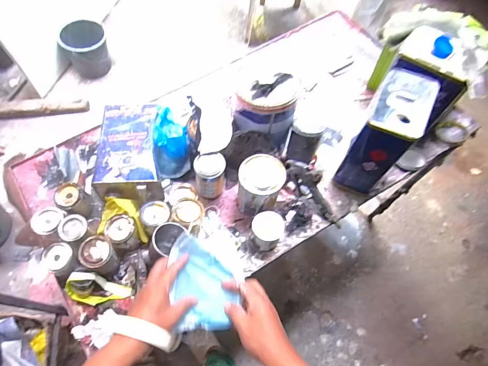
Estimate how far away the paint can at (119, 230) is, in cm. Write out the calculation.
Edges: (103, 234), (137, 234)
Real size ≈ 8.3 cm
Size in pixels = 137 - 103 = 34 px
Focal length ≈ 310 px
Distance from the camera = focal length * real size / size in pixels = 310 * 8.3 / 34 = 75.7 cm
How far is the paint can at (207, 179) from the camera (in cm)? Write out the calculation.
Edges: (210, 153), (210, 199)
Real size ≈ 11.8 cm
Size in pixels = 199 - 153 = 46 px
Distance from the camera = focal length * real size / size in pixels = 310 * 11.8 / 46 = 79.5 cm
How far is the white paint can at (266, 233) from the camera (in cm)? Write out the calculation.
Edges: (267, 210), (267, 251)
Real size ≈ 10.0 cm
Size in pixels = 251 - 210 = 41 px
Distance from the camera = focal length * real size / size in pixels = 310 * 10.0 / 41 = 75.6 cm
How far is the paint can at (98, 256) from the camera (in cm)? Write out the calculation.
Edges: (103, 236), (103, 276)
Real size ≈ 9.5 cm
Size in pixels = 276 - 236 = 40 px
Distance from the camera = focal length * real size / size in pixels = 310 * 9.5 / 40 = 73.6 cm
